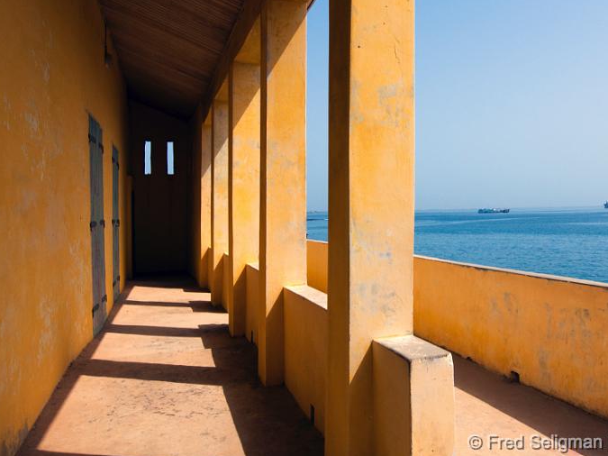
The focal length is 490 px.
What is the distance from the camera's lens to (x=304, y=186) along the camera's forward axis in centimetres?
444

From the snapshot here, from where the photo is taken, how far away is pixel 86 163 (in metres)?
5.59

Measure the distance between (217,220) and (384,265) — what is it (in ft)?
19.6

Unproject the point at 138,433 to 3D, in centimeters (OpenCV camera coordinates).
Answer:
(-115, 143, 334)

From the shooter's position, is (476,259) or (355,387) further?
(476,259)

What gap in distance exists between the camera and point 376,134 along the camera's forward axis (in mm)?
2493

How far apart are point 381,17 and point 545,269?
36966mm

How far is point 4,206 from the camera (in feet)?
9.46

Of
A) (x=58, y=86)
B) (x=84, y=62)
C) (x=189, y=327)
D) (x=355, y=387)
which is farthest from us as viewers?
(x=189, y=327)

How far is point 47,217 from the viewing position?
3.89 m

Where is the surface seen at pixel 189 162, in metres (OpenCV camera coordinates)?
(-2.98, -1.70, 12.59)

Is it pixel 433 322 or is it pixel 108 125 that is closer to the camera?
pixel 433 322

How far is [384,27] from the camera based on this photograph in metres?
2.49

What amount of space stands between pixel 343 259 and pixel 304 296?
4.56ft

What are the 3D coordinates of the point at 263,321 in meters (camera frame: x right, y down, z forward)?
(-0.37, 0.85, 4.42)

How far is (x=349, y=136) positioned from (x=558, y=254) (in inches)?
1884

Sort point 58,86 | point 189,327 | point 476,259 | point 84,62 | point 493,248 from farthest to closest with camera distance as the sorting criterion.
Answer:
point 493,248
point 476,259
point 189,327
point 84,62
point 58,86

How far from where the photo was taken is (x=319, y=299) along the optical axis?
144 inches

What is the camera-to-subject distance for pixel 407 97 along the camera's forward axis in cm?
253

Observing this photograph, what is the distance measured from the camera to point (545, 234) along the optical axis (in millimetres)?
66971

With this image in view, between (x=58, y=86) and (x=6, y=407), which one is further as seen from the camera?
(x=58, y=86)

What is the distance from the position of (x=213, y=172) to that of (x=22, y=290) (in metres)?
5.05

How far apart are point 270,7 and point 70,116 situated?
87.7 inches
